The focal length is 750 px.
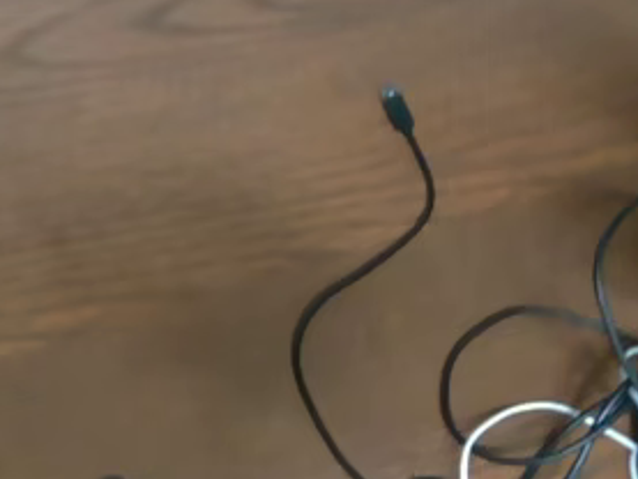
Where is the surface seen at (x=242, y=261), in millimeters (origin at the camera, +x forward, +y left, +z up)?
(499, 51, -15)

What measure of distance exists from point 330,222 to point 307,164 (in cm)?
5.0

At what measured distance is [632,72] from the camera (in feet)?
1.965

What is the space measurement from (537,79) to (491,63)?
0.037m

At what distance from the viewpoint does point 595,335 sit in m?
0.487

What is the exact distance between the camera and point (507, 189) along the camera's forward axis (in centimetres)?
53.8

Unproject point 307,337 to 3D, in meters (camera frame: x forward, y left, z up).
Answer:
(0.475, 0.008, -0.062)

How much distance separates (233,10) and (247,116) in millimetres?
110

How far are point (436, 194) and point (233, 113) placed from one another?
0.161m

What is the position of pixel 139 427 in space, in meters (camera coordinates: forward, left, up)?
(0.440, 0.108, -0.112)

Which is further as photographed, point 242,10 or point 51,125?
point 242,10

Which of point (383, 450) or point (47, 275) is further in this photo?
point (47, 275)

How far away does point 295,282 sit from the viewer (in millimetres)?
493

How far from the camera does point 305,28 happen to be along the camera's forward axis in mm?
604

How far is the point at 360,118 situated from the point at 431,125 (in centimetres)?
5.3

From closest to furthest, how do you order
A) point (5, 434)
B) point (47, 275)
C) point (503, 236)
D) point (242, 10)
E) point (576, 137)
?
1. point (5, 434)
2. point (47, 275)
3. point (503, 236)
4. point (576, 137)
5. point (242, 10)

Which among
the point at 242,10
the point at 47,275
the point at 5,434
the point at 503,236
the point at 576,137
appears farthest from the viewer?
the point at 242,10

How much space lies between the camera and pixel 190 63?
22.86 inches

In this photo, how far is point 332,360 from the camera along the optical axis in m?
0.469

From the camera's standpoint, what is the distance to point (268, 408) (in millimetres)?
451

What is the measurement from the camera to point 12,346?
0.460 meters

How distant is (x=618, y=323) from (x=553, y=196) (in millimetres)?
99

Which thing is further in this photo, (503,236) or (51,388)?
(503,236)
